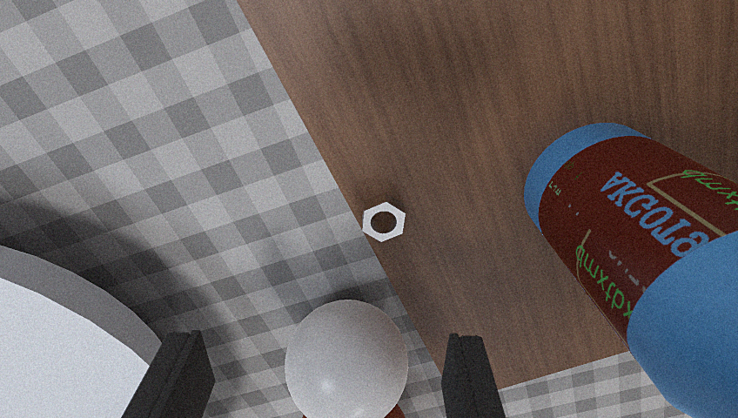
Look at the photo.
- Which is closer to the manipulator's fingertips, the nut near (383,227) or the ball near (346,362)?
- The ball.
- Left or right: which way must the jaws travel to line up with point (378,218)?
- Right, no doubt.
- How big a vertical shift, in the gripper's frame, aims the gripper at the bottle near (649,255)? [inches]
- Moving 1.0 in up aligns it.
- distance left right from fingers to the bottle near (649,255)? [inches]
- Maybe 3.1 in to the right.
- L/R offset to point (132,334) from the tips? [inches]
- Roughly 2.9 in to the left.
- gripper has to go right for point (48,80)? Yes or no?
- No.
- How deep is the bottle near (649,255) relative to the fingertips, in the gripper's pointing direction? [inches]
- Roughly 0.4 in.
